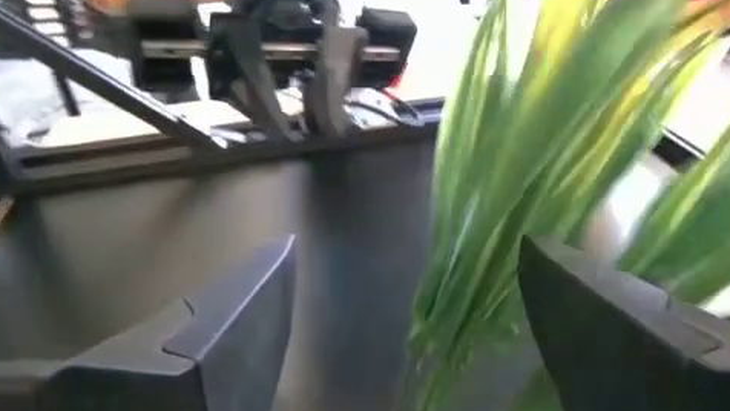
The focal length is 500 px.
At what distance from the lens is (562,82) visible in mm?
113

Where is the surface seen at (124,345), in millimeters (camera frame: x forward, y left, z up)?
(62, 30, -17)

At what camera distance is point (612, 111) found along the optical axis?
0.11 m

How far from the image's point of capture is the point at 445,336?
13.1 centimetres

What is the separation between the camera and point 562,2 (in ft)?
0.36

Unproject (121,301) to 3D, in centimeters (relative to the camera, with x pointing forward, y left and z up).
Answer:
(41.1, 19.8, -7.7)

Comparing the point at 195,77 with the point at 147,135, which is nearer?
the point at 195,77

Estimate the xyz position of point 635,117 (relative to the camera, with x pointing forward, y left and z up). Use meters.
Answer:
(0.117, -0.065, 0.021)

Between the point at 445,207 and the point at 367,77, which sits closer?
the point at 445,207

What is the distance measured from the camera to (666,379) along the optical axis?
63 millimetres

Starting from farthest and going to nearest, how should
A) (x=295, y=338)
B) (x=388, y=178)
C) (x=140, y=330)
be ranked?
(x=388, y=178), (x=295, y=338), (x=140, y=330)

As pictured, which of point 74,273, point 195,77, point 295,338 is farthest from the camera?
point 74,273

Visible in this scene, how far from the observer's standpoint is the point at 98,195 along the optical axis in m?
0.54

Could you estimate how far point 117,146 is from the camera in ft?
1.92

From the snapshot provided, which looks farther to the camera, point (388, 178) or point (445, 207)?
point (388, 178)

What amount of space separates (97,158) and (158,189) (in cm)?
9.5

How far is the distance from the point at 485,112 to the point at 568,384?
64mm

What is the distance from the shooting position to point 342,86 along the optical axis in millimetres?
302

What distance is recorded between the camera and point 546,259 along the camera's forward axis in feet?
0.30

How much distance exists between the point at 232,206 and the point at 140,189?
11.7cm

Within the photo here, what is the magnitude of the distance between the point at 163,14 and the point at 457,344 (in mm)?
238
